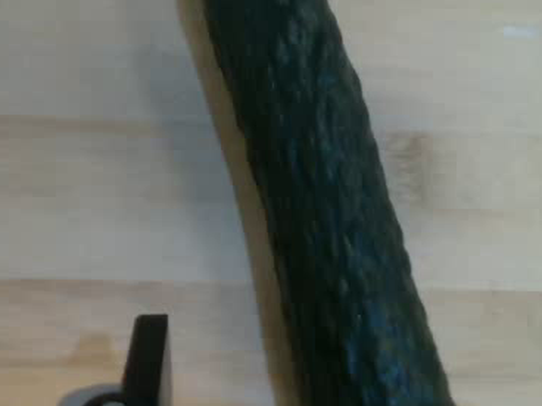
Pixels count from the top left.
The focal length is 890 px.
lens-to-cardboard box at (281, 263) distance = No cardboard box visible
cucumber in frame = Yes
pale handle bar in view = No
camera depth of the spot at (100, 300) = 0.249 m
